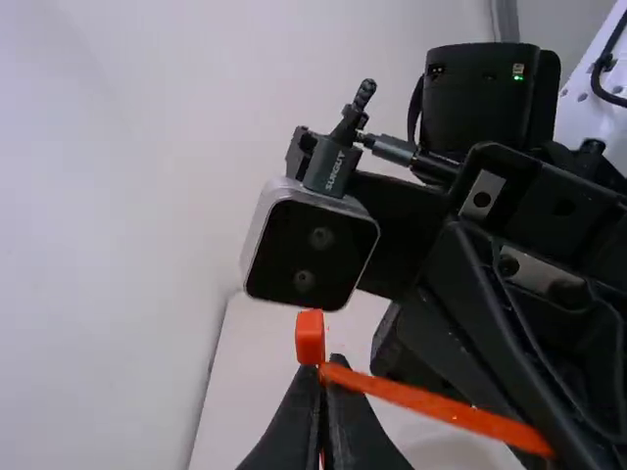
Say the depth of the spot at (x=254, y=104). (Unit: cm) 80.7 centimetres
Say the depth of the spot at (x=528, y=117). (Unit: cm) 19.9 centimetres
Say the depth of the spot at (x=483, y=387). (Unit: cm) 9.5 centimetres
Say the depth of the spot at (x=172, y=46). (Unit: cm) 74.5 centimetres
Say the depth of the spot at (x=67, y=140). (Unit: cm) 59.9 centimetres
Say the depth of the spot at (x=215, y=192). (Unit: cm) 88.0 centimetres
